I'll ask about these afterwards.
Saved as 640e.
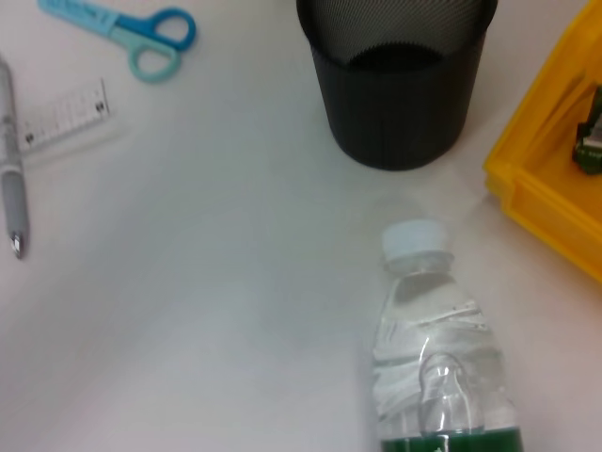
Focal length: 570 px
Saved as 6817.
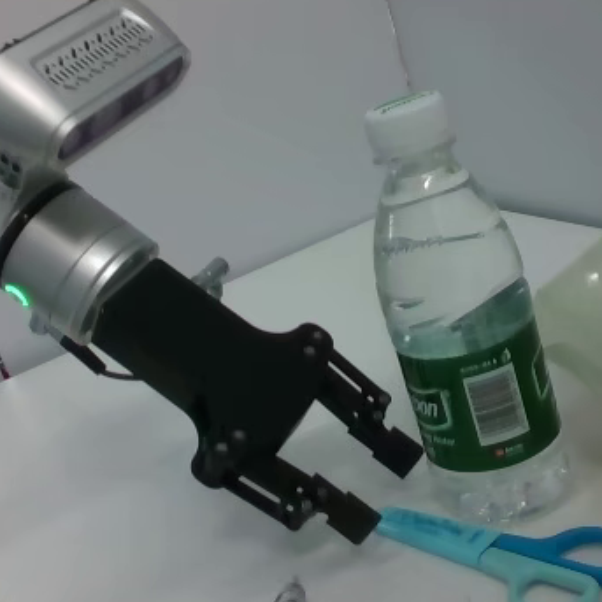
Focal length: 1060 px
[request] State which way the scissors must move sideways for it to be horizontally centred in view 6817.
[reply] left
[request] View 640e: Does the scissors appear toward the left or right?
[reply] left
